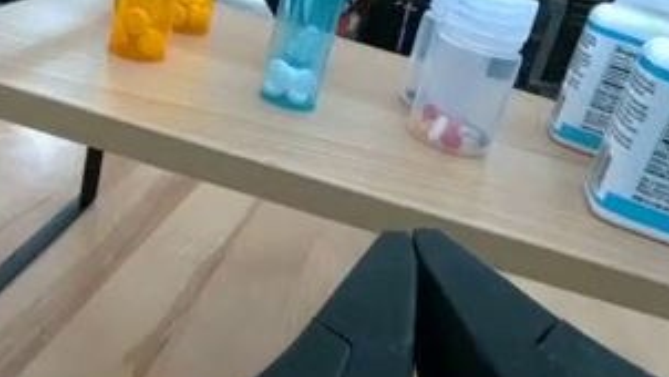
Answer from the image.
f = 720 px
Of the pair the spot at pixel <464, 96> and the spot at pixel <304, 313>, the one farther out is the spot at pixel <304, 313>.
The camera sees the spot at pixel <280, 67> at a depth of 0.264 m.
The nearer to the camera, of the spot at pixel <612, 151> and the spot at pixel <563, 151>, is the spot at pixel <612, 151>.
